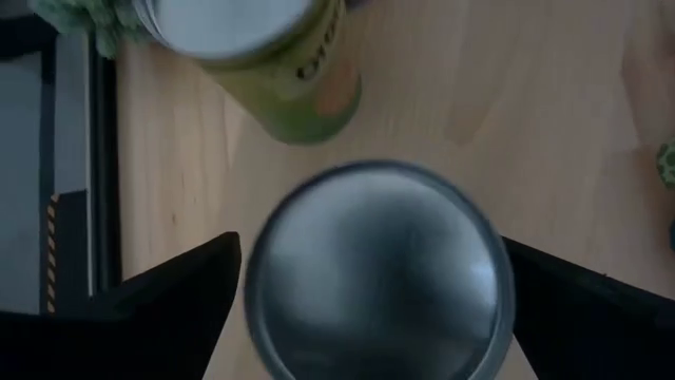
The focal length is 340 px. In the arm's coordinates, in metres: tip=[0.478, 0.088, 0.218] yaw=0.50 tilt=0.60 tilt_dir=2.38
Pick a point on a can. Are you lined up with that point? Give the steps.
Can: at (275, 57)
Where the gripper would land if lowered vertically: (371, 252)
Gap right in the picture ~ -0.029 m
Gap up in the picture ~ 0.064 m
Picture right, in the arm's axes = (cos(yaw), sin(yaw)) = (cos(0.50), sin(0.50)) = (0.878, 0.479)
Picture up, in the arm's axes = (-sin(yaw), cos(yaw)) = (-0.479, 0.878)
Move = gap right * picture right + gap up * picture up = -0.029 * (0.878, 0.479) + 0.064 * (-0.479, 0.878) = (-0.056, 0.042) m
Goal = tip + move = (0.478, 0.088) + (-0.056, 0.042) = (0.422, 0.130) m
Length of the move = sqrt((-0.056)**2 + 0.042**2) = 0.070 m
Lined up (within 0.02 m)? 0.070 >= 0.02, so no
